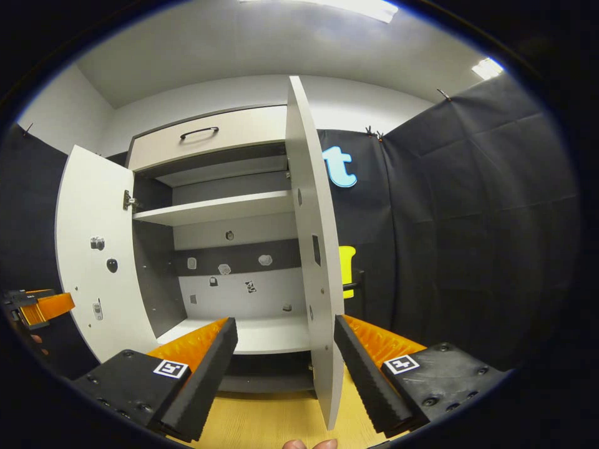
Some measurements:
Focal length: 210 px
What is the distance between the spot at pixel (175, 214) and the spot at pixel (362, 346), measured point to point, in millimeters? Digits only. 528
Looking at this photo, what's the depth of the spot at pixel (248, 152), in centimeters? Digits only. 49.2
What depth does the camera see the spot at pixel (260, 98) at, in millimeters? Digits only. 1125
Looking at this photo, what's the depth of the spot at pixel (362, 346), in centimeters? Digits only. 9.0
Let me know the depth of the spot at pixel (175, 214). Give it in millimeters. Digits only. 456
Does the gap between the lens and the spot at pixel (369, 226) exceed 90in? No
